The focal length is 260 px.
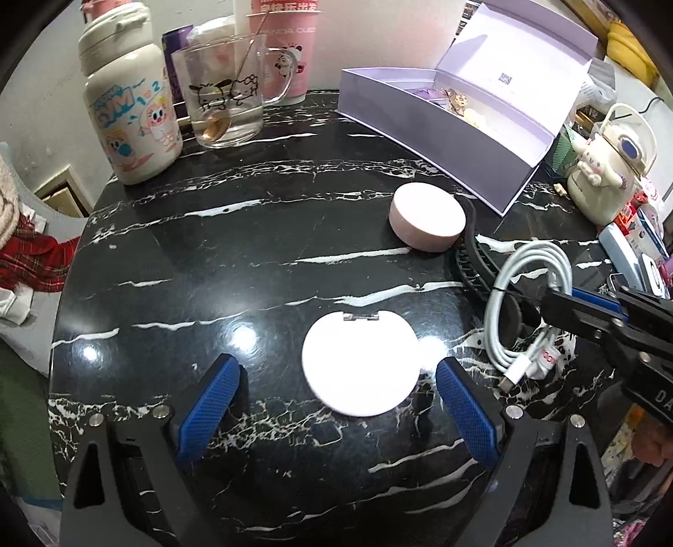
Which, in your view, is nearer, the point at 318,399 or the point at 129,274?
the point at 318,399

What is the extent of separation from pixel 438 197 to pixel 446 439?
0.482 ft

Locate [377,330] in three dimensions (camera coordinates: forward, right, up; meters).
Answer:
(0.119, 0.020, -0.021)

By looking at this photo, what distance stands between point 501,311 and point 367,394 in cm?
8.9

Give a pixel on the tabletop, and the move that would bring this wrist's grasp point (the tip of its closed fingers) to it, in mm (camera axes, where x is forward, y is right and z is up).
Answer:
[210, 269], offset (11, -74, 44)

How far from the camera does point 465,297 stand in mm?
146

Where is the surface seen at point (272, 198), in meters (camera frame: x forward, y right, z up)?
(0.175, -0.045, 0.062)

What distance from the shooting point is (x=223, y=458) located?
3.64 inches

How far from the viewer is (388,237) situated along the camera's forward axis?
0.164 metres

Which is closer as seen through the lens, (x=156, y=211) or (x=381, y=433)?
(x=381, y=433)

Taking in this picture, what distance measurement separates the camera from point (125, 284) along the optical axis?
131 millimetres

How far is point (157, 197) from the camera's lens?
173 millimetres

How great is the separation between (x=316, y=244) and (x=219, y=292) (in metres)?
0.065

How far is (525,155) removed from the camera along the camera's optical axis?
273 mm

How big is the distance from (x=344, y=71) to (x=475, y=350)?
290 mm

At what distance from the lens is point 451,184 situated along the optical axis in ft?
0.669

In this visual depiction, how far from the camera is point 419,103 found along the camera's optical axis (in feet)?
0.600

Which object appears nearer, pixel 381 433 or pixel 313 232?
pixel 381 433
